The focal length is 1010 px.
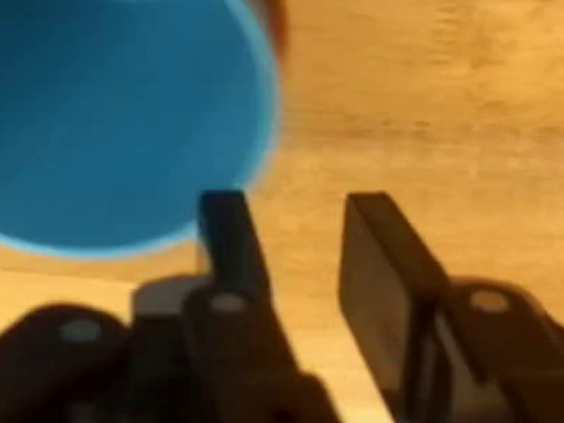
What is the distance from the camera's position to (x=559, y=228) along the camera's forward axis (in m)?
0.312

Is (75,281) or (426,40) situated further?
(75,281)

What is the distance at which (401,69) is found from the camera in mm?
282

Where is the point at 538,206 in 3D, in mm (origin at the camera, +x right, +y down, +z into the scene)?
(73, -2, 308)

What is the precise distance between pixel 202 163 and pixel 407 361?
6.6 cm

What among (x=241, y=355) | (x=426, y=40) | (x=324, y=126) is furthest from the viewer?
(x=324, y=126)

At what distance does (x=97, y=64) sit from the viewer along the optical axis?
23.0 cm

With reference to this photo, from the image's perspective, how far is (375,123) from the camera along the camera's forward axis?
0.968 ft

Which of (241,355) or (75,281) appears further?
(75,281)

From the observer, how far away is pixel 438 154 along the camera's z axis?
0.984 feet

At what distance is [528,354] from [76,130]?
0.383ft

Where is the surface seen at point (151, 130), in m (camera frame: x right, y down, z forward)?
(-0.027, -0.017, 0.208)

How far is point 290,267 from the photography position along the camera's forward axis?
0.338 meters

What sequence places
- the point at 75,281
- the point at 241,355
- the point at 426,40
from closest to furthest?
the point at 241,355 < the point at 426,40 < the point at 75,281

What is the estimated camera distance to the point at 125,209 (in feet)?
0.633

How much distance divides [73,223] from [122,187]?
13 mm

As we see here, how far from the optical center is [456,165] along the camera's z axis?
0.301 m

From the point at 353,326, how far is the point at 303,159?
138 mm

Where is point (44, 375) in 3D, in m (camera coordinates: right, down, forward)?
(-0.026, 0.018, 0.108)

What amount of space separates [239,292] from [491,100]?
6.71 inches

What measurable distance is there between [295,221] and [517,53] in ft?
0.288

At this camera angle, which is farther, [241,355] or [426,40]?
[426,40]

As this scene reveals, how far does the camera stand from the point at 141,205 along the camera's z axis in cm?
19.3
